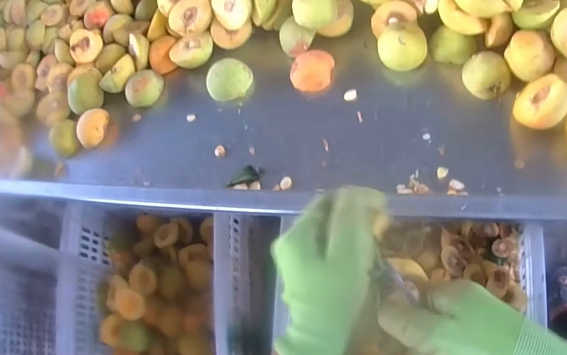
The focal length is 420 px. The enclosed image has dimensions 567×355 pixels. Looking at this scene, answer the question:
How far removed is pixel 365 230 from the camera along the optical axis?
0.284 meters

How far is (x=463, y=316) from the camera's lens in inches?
9.33

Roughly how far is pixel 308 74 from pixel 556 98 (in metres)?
0.292

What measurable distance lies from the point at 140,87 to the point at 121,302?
0.372m

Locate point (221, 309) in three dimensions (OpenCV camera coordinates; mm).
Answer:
(-94, 186, 582)

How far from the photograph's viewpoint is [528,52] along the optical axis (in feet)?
1.283

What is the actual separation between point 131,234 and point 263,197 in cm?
50.1

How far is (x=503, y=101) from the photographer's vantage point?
0.432 m

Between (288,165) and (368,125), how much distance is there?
0.102m

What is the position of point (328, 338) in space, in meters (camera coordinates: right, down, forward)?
(0.027, 0.109, 0.271)

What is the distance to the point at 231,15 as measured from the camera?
541 mm

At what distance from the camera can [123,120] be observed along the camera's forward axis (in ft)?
1.971

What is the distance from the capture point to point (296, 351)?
274mm

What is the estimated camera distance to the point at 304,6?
0.494 metres

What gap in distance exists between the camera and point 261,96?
53.4 cm

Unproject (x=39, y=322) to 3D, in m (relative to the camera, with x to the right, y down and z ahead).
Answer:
(-0.619, 0.341, 0.870)
